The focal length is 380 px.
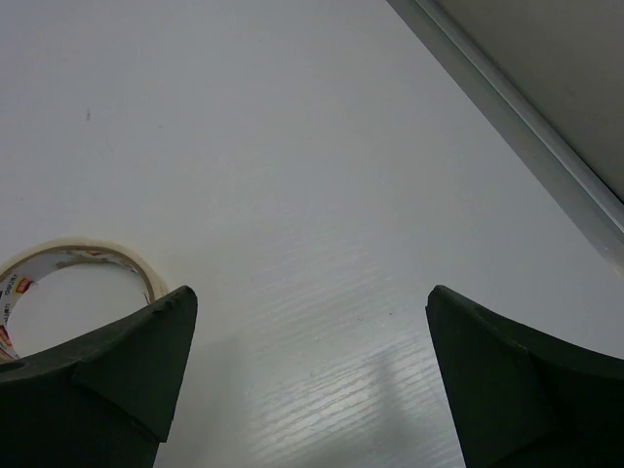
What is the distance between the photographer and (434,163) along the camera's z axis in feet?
0.839

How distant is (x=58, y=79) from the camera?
30.1cm

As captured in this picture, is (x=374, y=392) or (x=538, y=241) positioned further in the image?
(x=538, y=241)

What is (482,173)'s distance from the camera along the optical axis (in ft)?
0.825

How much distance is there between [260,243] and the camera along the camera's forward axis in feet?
0.746

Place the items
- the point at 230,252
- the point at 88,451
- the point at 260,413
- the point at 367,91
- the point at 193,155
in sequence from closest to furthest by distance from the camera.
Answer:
the point at 88,451, the point at 260,413, the point at 230,252, the point at 193,155, the point at 367,91

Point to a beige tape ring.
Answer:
(97,255)

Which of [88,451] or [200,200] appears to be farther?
[200,200]

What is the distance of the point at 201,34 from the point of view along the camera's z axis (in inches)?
12.91

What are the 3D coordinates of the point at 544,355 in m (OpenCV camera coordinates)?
(0.048, 0.025, 0.080)

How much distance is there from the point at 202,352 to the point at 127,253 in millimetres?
68

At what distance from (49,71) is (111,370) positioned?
32.2 cm

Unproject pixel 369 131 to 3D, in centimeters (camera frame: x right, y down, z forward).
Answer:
(3.7, -7.4, 27.0)

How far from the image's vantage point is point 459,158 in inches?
10.14

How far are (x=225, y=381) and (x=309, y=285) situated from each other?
0.066 meters

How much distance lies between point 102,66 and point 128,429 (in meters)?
0.311

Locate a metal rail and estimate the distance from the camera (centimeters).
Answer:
(526, 127), 29.5 centimeters

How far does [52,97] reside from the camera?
29.1cm

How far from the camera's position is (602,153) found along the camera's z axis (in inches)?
11.49
